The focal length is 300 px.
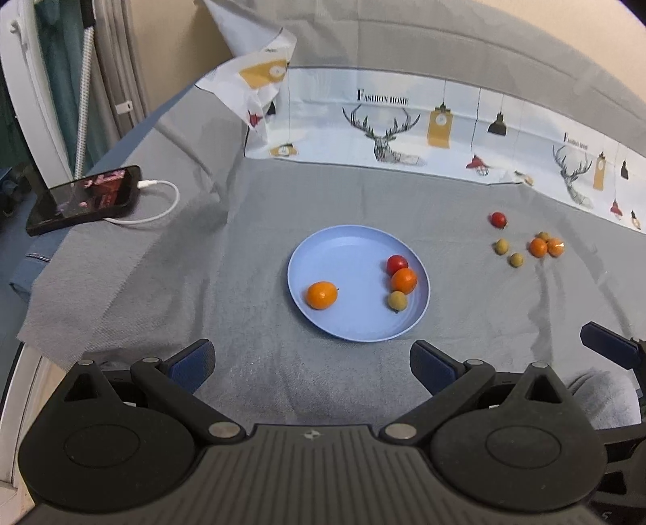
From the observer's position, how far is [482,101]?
0.579 metres

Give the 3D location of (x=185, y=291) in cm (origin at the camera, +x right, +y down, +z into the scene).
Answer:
(-15.7, 2.6, 33.9)

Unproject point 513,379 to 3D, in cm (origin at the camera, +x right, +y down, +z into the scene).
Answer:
(6.8, 3.8, 8.2)

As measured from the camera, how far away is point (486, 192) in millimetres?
581

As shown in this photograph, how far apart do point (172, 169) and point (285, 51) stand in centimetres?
40.0

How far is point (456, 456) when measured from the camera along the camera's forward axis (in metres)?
0.048

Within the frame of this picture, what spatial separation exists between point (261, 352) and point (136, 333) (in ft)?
0.505

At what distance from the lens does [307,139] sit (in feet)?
2.176

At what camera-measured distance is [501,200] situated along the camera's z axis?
563 millimetres

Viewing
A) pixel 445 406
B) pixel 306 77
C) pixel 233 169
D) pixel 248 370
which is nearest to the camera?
pixel 445 406

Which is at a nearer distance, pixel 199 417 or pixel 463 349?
pixel 199 417

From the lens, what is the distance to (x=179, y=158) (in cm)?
36.0

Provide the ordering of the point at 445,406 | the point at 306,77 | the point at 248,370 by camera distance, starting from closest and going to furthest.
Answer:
the point at 445,406 → the point at 248,370 → the point at 306,77

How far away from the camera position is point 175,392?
73 millimetres

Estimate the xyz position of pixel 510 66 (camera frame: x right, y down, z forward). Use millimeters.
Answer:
(490, -508, 499)

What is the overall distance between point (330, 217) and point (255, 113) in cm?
30.4

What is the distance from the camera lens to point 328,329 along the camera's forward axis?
351mm

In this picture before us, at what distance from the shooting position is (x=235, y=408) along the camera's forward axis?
307mm

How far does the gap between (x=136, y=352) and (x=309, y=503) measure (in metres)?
0.266

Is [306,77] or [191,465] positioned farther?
[306,77]

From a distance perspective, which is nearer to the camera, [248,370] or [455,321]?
[248,370]

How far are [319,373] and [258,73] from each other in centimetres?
59.8

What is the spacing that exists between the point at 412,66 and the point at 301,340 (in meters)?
0.643
